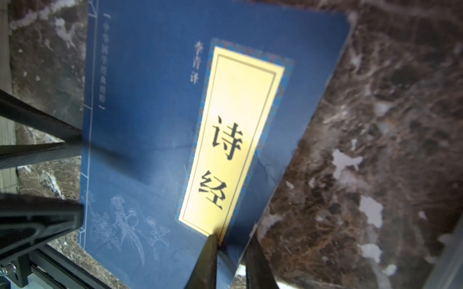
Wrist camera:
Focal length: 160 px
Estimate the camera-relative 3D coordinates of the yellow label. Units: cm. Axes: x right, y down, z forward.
[0.7, -2.9, 7.2]

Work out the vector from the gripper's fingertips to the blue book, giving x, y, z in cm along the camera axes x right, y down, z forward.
[-0.9, -8.3, -1.8]

